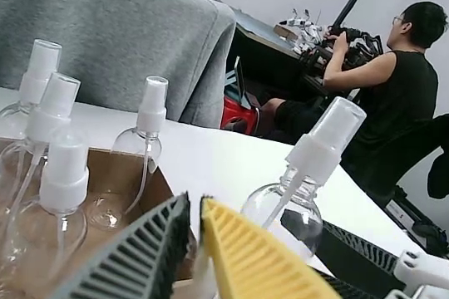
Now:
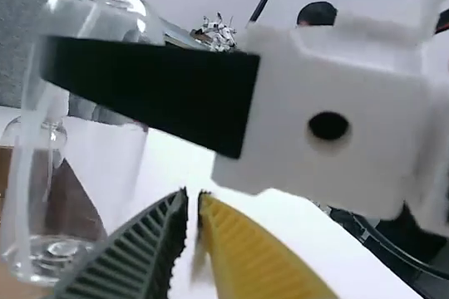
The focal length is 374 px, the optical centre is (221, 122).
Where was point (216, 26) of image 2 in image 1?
[303, 23]
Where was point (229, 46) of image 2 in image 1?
[314, 45]
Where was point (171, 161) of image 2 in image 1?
[250, 166]
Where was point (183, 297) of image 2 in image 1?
out of view
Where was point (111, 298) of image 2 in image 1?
on the gripper
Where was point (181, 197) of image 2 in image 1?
on the gripper
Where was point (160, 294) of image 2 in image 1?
on the gripper
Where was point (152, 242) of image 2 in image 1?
on the gripper
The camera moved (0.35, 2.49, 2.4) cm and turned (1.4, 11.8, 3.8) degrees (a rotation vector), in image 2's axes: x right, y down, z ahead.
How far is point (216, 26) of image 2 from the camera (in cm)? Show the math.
Same point in image 1: (303, 23)
Lens distortion: small
Corrected for the turn = (303, 23) rotated by (-1.4, -11.8, -3.8) degrees = (218, 32)
Disparity in y = 32 - 26 = 6 px, too small to triangulate
Estimated depth ~ 185.1 cm
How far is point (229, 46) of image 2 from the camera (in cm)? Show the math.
Same point in image 1: (314, 45)
Lens distortion: small
Corrected for the turn = (314, 45) rotated by (-1.4, -11.8, -3.8) degrees = (230, 53)
Disparity in y = 53 - 46 = 7 px, too small to triangulate
Estimated depth ~ 176.7 cm
